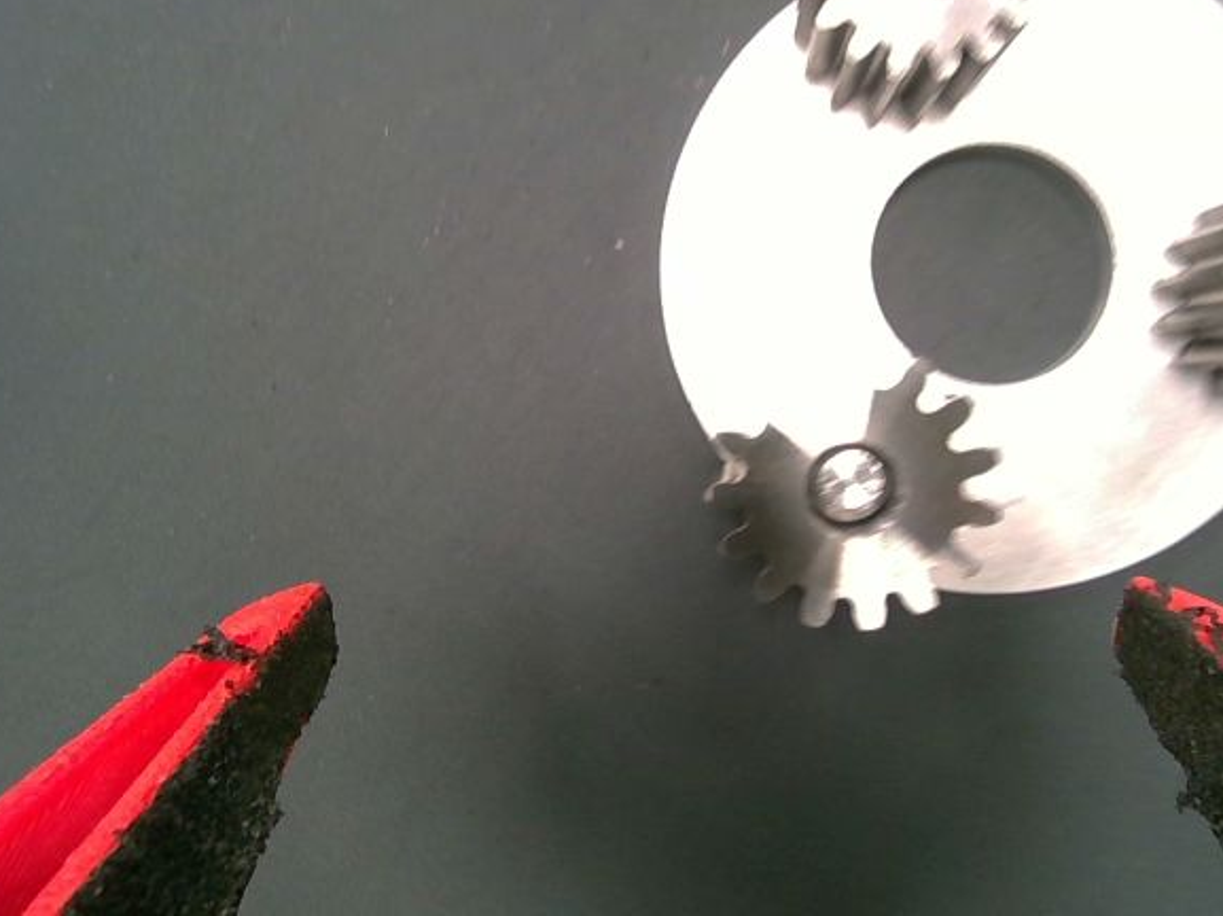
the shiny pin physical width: 1.6 cm.
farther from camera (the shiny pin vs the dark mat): The dark mat.
